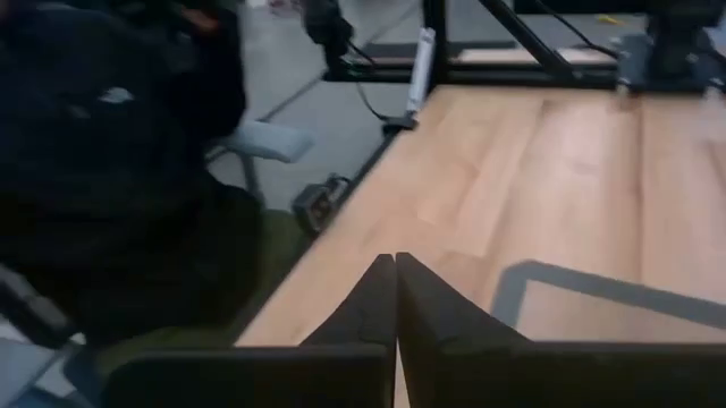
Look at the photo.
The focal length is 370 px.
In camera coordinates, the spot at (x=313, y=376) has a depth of 3.6 centimeters.
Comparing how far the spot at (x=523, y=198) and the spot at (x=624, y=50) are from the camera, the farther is the spot at (x=624, y=50).
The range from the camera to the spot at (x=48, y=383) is 55.9 centimeters.
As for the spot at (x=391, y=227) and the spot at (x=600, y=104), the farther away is the spot at (x=600, y=104).
